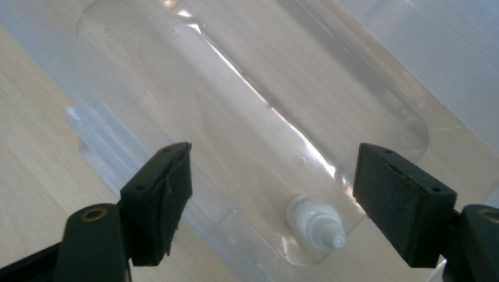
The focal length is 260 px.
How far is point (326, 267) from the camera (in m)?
0.217
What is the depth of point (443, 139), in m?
0.227
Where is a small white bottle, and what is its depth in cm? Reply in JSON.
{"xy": [314, 220], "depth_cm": 21.7}
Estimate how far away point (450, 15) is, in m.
0.235
